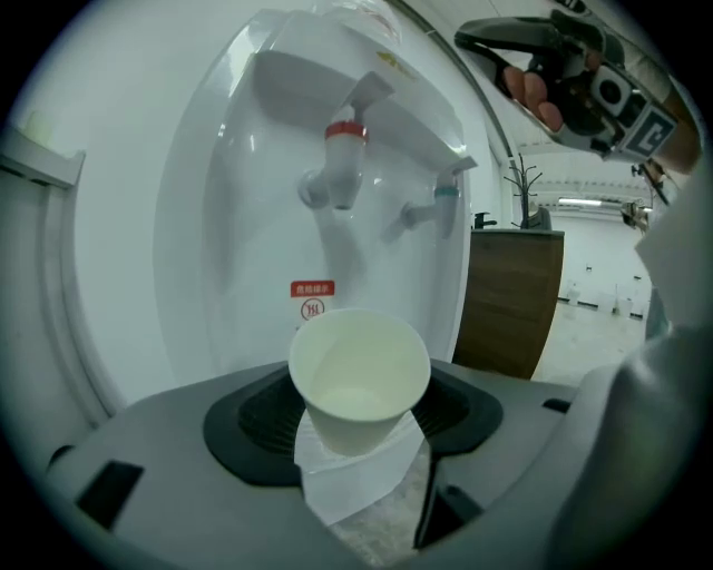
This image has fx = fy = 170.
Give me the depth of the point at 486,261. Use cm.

56.0

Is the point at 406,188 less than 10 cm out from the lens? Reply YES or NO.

NO.

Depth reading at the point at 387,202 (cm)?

15.7

